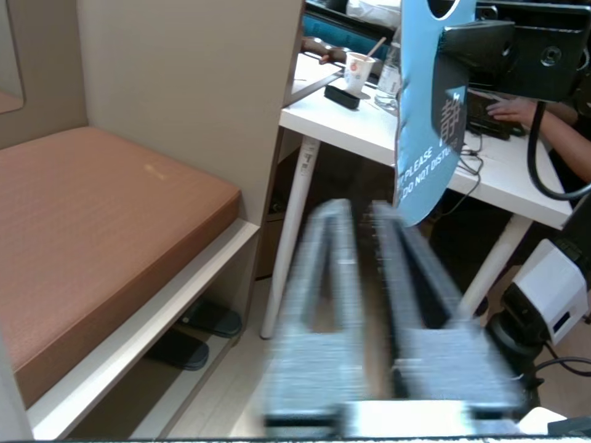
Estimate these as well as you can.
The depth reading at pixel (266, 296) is 1363 mm.
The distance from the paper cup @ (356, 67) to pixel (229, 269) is 604 mm.
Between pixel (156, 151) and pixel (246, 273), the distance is 375 mm.
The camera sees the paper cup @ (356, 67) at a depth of 968 mm.
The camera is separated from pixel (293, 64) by 769 mm.
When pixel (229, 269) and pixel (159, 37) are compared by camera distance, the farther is pixel (229, 269).
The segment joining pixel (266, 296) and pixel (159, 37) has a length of 839 mm.
